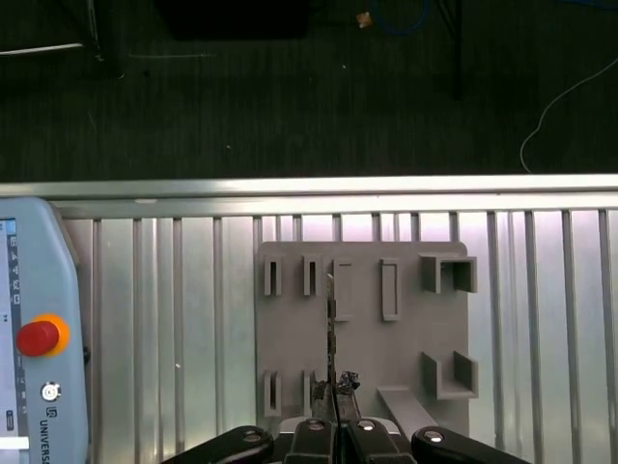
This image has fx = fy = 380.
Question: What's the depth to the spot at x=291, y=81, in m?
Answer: about 1.188 meters

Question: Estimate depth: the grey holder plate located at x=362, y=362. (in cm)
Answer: about 37.1 centimeters

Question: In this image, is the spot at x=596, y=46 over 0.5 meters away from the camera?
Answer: yes

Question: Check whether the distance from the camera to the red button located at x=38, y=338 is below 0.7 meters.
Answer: yes

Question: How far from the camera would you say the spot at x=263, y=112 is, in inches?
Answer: about 46.5 inches

